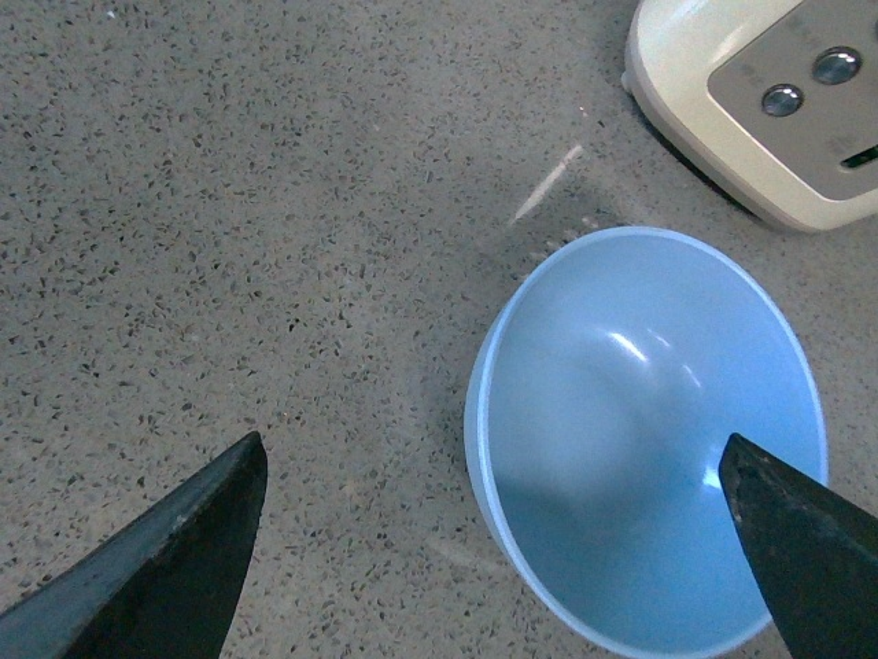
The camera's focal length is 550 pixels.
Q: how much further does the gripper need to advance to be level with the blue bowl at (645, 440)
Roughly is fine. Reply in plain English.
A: The approach depth from the fingertips to the blue bowl at (645, 440) is about 9 cm.
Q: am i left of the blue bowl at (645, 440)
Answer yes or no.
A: yes
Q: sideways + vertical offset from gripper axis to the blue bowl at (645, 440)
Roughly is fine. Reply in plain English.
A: The in-plane displacement from the gripper axis to the blue bowl at (645, 440) amounts to 7 cm to the right and 7 cm down.
